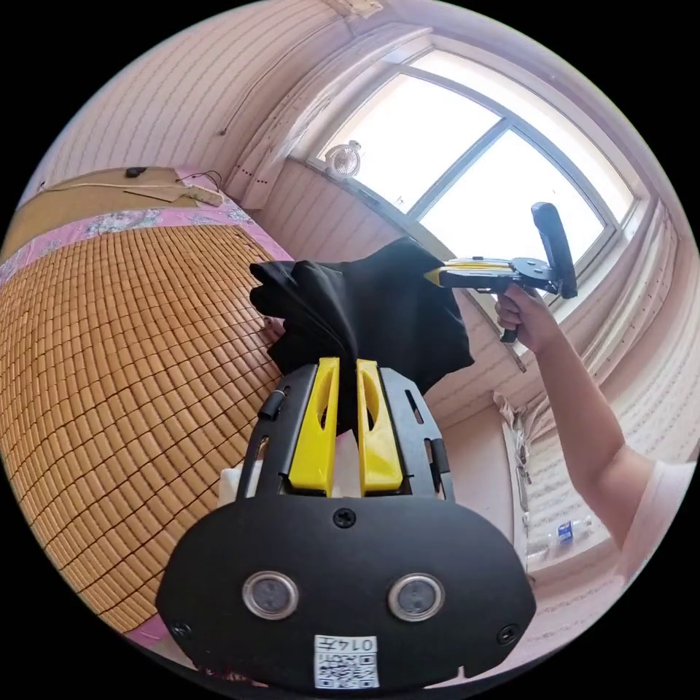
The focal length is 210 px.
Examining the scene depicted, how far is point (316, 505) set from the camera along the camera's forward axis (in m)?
0.048
